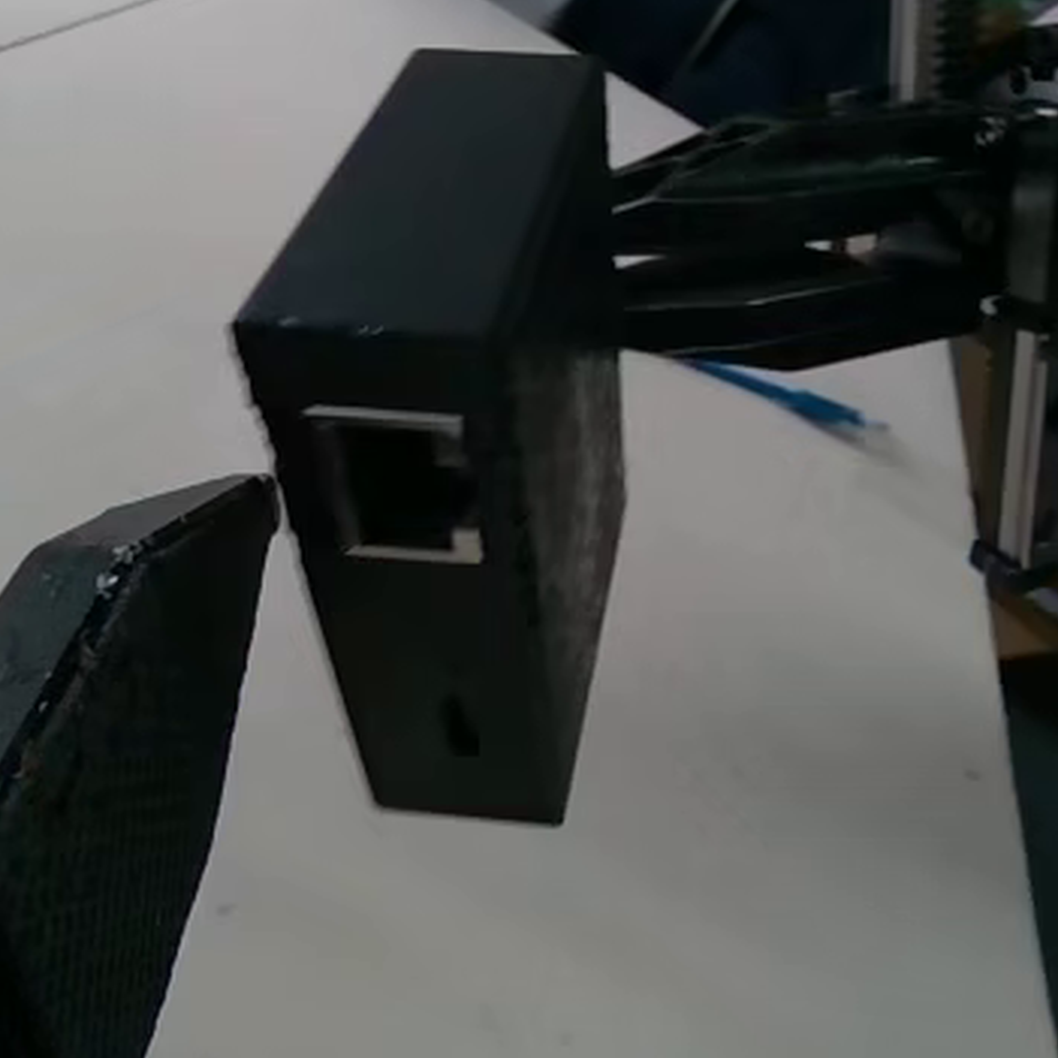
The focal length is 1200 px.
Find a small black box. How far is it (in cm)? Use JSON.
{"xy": [426, 336], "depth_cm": 8.9}
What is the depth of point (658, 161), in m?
0.166
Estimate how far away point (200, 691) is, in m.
0.085
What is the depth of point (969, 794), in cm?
33.3
